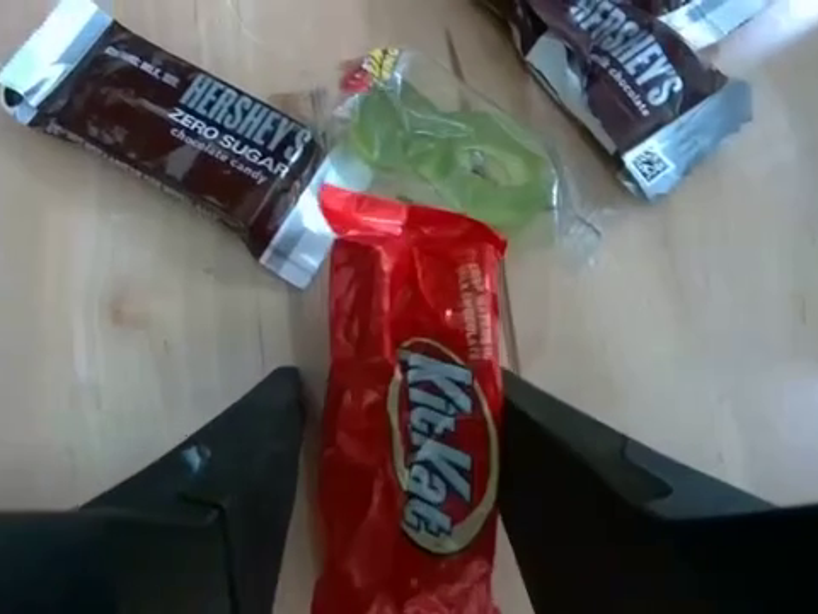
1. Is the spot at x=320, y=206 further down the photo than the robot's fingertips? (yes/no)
No.
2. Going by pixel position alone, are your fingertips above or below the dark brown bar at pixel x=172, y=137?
Below.
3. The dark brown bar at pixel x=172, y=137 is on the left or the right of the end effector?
left
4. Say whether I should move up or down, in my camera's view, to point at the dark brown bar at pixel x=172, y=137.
up
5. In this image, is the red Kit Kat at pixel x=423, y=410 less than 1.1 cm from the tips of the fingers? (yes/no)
No.
